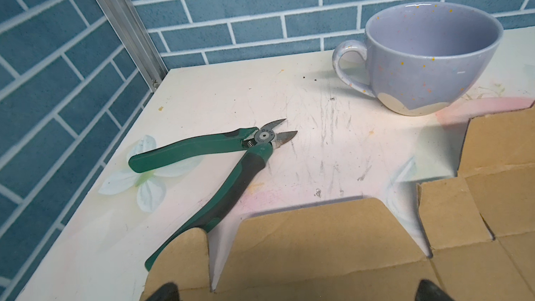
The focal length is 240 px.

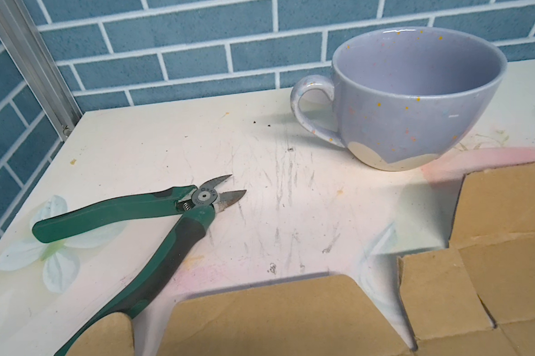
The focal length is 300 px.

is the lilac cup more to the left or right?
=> Right
